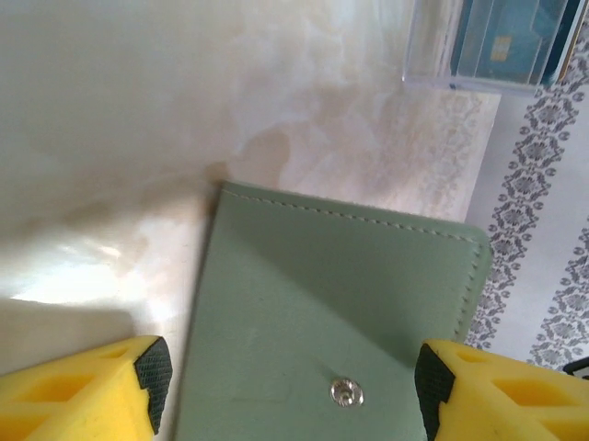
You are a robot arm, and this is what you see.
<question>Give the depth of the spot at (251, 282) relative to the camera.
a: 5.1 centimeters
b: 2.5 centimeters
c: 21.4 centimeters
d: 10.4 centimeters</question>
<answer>d</answer>
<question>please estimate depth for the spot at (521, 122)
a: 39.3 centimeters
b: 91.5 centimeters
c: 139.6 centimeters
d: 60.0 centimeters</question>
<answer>d</answer>
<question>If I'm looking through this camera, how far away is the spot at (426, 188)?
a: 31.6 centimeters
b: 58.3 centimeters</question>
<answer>a</answer>
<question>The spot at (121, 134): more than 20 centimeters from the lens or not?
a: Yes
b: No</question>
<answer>b</answer>
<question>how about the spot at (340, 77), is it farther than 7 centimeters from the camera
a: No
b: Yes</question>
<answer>b</answer>
